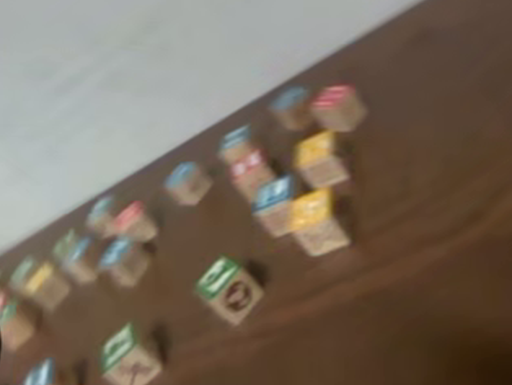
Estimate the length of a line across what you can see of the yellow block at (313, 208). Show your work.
Actual size: about 2.9 cm
Opposite edges: (292, 217), (330, 202)
Size in the image = sqrt((330 - 292)^2 + (217 - 202)^2) = 41 px
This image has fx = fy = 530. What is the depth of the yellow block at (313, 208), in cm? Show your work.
Distance from the camera = focal length * actual size / size in the image = 530 * 2.9 / 41 = 37.5 cm
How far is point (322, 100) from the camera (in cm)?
46.8
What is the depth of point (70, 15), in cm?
58.8
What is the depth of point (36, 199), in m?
0.714
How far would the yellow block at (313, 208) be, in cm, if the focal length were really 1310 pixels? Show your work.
Distance from the camera = focal length * actual size / size in the image = 1310 * 2.9 / 41 = 92.7 cm
